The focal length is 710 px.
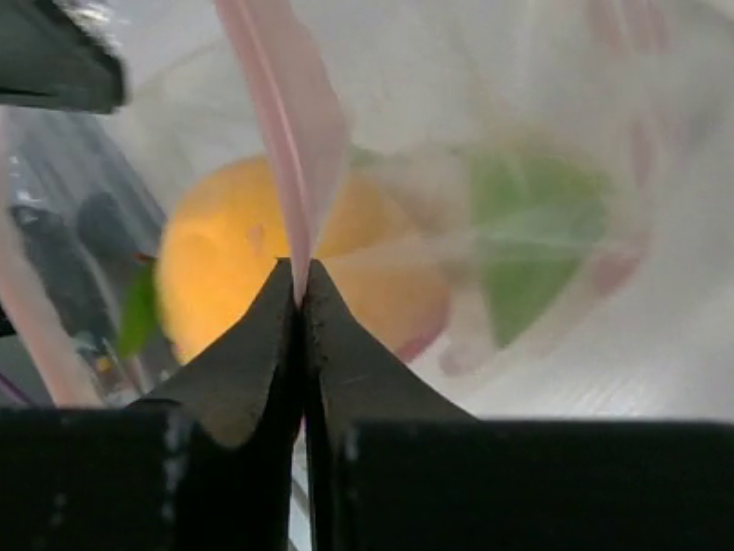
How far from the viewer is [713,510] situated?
46 mm

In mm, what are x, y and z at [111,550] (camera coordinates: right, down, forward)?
(-14, 15, 39)

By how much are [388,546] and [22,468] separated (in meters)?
0.022

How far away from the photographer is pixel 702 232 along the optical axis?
14.33 inches

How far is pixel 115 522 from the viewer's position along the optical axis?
4.0cm

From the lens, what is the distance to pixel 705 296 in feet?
1.181

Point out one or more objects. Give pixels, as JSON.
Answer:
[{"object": "zipper", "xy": [240, 11]}]

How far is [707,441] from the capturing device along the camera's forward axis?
0.048 metres

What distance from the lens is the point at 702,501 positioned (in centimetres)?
4.6

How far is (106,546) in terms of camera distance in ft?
0.129

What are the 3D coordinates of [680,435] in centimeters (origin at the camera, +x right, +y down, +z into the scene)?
(2.0, 1.0, 4.8)

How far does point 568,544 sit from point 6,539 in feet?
0.106

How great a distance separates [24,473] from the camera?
1.60 inches
